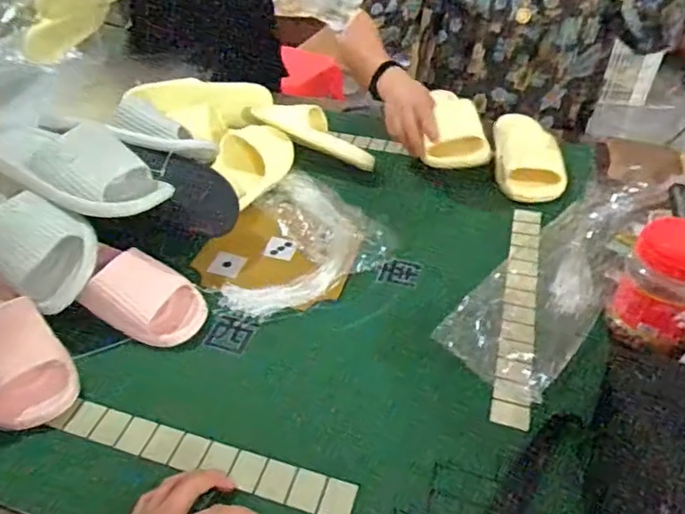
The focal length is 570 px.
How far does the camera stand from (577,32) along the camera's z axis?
1034 millimetres

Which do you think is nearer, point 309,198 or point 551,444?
point 551,444

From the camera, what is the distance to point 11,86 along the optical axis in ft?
3.744

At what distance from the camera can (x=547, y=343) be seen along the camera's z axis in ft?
2.198

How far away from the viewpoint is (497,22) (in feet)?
3.407

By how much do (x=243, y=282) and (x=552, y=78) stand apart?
698mm

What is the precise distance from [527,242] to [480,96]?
0.397 m

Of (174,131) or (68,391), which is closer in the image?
(68,391)

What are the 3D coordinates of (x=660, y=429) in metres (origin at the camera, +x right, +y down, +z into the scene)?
(0.312, 0.170, 0.579)

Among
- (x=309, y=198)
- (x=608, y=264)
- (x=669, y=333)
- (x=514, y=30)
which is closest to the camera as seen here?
(x=669, y=333)

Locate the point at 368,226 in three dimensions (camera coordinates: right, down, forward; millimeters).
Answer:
(35, -42, 784)

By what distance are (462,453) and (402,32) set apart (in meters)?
0.806

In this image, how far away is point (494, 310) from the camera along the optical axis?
2.231ft

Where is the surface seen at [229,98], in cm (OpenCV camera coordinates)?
(-19.9, -27.9, 99.9)

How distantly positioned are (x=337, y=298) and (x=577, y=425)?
1.013 feet

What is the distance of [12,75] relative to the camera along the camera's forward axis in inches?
44.08

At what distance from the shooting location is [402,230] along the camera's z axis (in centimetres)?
79.7

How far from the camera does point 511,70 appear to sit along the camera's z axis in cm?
107.5

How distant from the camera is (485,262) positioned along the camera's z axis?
0.787 meters

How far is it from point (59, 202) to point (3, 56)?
0.674m

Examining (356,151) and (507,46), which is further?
(507,46)

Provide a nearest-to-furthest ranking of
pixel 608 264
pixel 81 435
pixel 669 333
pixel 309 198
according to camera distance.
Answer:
pixel 81 435
pixel 669 333
pixel 608 264
pixel 309 198

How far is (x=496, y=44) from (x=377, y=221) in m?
0.485
